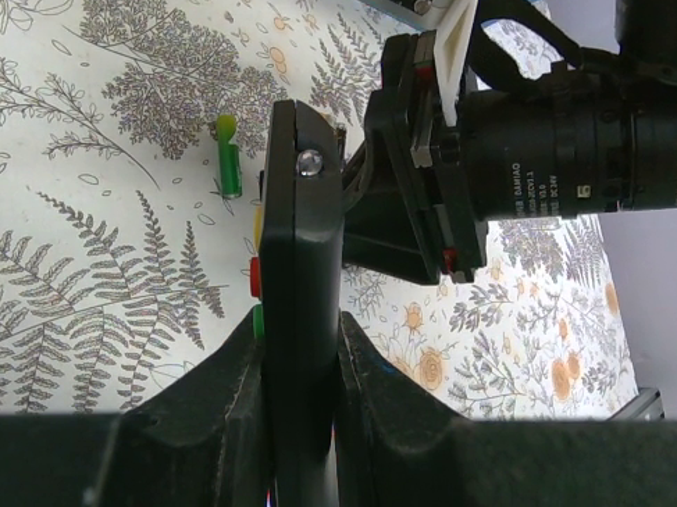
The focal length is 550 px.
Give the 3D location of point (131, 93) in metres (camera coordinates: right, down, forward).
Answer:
(-0.097, -0.075, 0.249)

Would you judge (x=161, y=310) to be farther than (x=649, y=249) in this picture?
No

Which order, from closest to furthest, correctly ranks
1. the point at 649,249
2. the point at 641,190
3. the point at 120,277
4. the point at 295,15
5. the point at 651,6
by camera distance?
the point at 651,6 → the point at 641,190 → the point at 120,277 → the point at 295,15 → the point at 649,249

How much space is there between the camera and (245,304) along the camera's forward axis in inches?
10.78

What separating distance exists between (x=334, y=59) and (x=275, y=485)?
12.56 inches

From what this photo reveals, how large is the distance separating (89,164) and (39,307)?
0.213ft

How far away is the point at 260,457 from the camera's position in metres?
0.093

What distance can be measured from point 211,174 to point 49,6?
0.334ft

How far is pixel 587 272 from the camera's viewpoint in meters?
0.655

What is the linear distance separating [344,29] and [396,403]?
0.355 metres

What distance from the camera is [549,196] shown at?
0.716 feet

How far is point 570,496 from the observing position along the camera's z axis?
31 millimetres

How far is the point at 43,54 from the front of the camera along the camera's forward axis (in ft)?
0.728

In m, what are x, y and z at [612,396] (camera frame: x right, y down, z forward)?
(0.312, 0.164, 0.635)

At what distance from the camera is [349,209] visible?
25.9 cm

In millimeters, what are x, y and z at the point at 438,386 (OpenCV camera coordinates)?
(69, 93, 383)

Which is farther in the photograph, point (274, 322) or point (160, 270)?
point (160, 270)

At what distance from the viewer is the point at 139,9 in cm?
26.2

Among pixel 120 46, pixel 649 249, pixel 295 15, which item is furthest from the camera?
pixel 649 249

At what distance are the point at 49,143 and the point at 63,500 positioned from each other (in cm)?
22.1

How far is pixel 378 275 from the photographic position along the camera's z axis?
0.360 meters

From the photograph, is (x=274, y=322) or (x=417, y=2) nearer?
(x=274, y=322)
